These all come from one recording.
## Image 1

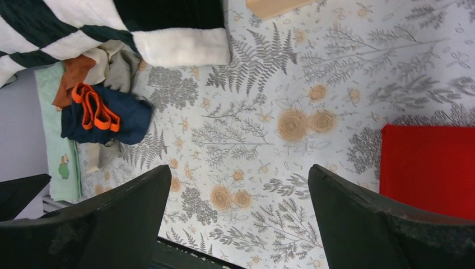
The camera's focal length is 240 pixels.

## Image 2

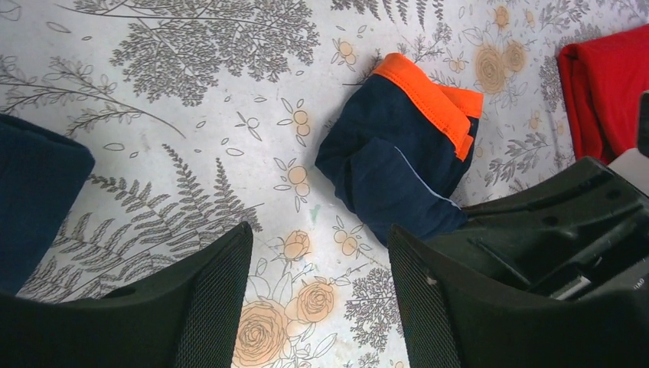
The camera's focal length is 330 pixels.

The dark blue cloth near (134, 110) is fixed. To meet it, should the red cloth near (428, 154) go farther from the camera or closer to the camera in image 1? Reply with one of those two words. Farther.
